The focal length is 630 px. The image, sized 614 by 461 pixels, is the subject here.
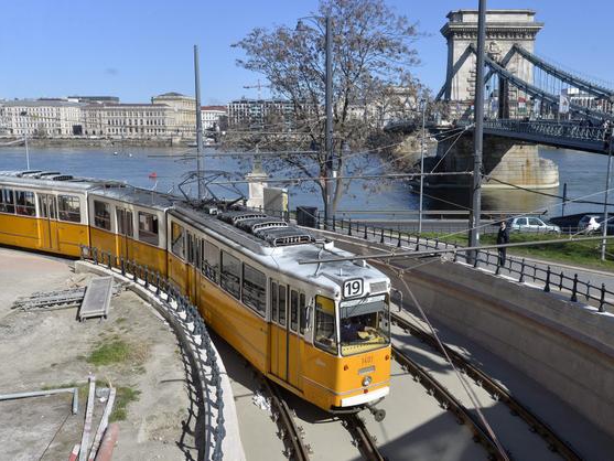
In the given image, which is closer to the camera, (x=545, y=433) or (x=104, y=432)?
(x=104, y=432)

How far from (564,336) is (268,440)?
6.26 metres

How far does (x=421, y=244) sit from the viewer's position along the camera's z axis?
61.4ft

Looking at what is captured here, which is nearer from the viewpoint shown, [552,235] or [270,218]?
[270,218]

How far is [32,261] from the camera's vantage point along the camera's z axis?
64.1 feet

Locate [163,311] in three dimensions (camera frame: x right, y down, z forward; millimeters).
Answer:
(-3060, 1736, 13715)

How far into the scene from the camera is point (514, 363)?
560 inches

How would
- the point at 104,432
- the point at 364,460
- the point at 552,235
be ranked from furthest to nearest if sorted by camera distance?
1. the point at 552,235
2. the point at 364,460
3. the point at 104,432

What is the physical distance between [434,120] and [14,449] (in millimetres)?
38704

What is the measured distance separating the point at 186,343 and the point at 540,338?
7377 millimetres

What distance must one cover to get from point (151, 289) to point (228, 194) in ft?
98.1

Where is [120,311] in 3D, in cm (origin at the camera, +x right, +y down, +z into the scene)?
(-404, 176, 1397)

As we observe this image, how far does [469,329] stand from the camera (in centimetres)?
1595

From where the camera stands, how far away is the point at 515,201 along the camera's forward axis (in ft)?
195

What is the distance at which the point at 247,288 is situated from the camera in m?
11.1

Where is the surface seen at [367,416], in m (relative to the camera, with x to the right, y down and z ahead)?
(1.09, 3.34, 11.26)

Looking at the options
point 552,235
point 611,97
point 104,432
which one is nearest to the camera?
point 104,432

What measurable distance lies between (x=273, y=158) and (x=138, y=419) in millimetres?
19728

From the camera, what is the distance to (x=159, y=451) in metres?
7.90

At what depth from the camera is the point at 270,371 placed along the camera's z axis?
1072cm

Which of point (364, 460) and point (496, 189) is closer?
point (364, 460)

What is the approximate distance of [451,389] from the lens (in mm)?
12585

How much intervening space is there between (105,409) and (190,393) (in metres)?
1.33
